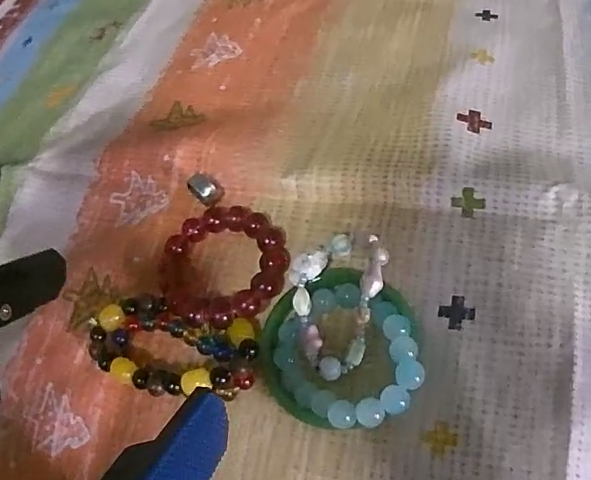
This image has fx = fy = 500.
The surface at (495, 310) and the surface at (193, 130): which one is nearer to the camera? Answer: the surface at (495, 310)
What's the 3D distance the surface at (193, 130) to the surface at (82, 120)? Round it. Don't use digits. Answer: eleven centimetres
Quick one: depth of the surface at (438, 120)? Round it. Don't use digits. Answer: twenty-six centimetres
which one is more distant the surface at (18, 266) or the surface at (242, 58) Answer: the surface at (242, 58)
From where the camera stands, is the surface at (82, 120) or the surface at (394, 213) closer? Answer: the surface at (394, 213)
